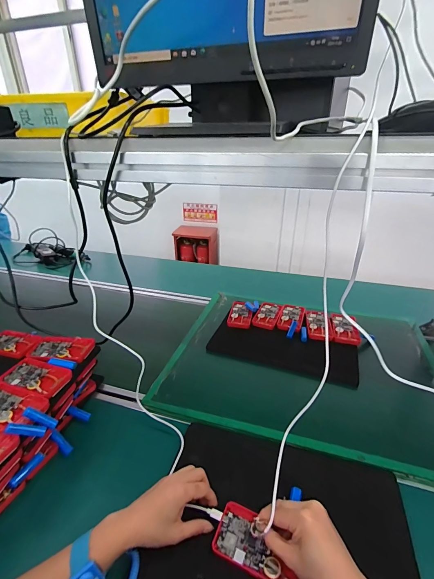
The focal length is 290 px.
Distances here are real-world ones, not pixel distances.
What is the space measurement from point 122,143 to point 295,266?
1.843m

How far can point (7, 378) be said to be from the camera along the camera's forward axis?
52.6cm

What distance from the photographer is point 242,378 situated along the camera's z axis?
72.3 cm

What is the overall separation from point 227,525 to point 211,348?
381 mm

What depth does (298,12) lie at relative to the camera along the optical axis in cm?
34.2

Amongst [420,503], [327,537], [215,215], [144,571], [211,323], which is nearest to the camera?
[327,537]

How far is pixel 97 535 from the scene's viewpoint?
0.347 m

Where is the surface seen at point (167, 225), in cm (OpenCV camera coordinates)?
(-45.1, -57.7, 265.6)

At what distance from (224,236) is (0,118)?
6.079ft

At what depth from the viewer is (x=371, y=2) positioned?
0.317 m

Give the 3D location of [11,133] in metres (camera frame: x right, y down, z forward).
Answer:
(-0.369, -0.280, 0.525)

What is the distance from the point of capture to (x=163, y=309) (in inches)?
40.09

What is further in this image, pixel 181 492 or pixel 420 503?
pixel 420 503

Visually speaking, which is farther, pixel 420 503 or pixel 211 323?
pixel 211 323

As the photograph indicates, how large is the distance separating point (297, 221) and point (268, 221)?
205 millimetres

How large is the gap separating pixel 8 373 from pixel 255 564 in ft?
1.630

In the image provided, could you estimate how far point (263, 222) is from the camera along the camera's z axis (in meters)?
2.118

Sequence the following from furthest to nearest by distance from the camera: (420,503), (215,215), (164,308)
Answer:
(215,215), (164,308), (420,503)

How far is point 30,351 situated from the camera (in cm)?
59.0

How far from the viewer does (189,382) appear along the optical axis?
65.7 centimetres

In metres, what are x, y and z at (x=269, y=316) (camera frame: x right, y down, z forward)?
(0.148, 0.077, 0.829)

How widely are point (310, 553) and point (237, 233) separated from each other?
2.063 meters
